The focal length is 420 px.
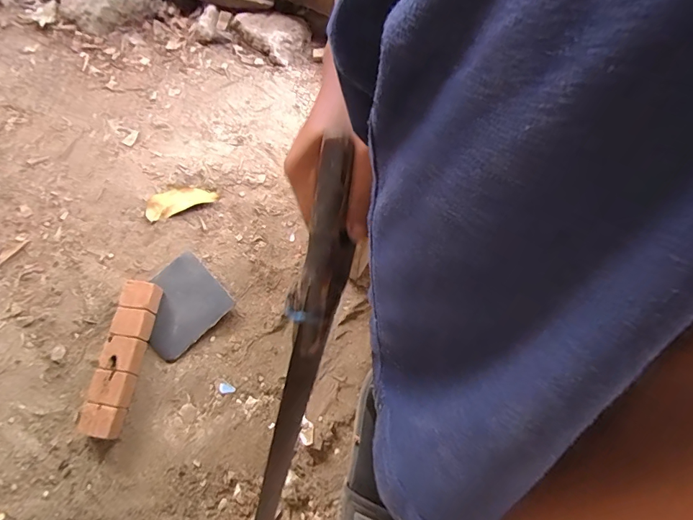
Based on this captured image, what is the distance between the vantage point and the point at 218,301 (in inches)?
22.03

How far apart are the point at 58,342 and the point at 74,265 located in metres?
0.113

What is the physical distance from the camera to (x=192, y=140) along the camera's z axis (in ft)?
2.245

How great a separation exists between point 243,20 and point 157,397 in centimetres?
66.7

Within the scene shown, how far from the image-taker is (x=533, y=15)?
0.091 meters

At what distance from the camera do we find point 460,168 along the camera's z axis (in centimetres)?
11.9

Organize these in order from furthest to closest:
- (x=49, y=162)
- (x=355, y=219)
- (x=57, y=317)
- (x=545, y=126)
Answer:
(x=49, y=162), (x=57, y=317), (x=355, y=219), (x=545, y=126)

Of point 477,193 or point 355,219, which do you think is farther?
point 355,219

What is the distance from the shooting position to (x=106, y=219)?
2.006ft

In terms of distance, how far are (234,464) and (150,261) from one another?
0.295 m

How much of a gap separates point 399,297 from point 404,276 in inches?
0.67

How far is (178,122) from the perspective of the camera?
70.3cm

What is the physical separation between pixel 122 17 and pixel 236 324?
2.152 ft

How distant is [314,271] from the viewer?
27.0cm

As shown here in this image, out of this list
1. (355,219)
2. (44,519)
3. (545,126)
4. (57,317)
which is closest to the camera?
(545,126)

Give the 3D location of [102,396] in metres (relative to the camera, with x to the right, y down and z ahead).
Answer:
(-0.285, 0.159, 0.482)

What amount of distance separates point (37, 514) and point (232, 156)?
20.19 inches

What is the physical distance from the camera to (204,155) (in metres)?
0.668

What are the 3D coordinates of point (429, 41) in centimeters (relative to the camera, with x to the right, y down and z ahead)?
(2.3, -6.0, 11.7)

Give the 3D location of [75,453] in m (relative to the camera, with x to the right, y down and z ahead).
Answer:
(-0.317, 0.225, 0.481)

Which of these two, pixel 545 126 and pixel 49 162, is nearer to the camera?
pixel 545 126

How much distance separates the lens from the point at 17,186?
630mm

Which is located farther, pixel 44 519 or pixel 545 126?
pixel 44 519
